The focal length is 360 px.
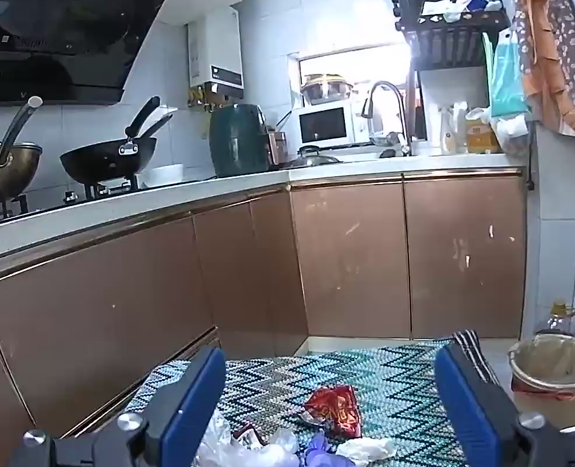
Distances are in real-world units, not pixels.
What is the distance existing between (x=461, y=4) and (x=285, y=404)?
4.436 feet

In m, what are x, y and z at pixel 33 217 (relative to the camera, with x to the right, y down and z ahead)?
(-0.428, -0.033, 0.488)

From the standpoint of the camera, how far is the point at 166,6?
132.8cm

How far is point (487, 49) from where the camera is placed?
94.6cm

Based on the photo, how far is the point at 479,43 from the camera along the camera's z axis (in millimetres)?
1173

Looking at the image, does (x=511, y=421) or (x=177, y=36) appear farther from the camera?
(x=177, y=36)

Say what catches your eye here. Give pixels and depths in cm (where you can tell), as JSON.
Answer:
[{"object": "red snack bag", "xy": [335, 406], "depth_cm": 40.7}, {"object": "zigzag rug", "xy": [394, 373], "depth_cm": 52.6}, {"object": "stove", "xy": [6, 215]}]

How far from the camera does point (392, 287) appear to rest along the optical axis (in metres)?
1.341

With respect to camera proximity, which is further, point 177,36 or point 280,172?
point 177,36

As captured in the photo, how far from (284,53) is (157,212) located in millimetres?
1543

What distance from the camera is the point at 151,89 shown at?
147.6 centimetres

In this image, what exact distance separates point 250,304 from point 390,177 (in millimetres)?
670

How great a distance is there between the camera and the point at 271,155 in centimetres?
150.4

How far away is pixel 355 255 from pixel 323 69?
118.3 centimetres

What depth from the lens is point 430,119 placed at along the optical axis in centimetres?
166.0

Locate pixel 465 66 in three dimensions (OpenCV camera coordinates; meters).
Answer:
(0.878, -0.874, 1.524)

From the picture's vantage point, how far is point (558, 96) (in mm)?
739

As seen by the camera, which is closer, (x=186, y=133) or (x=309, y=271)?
(x=309, y=271)
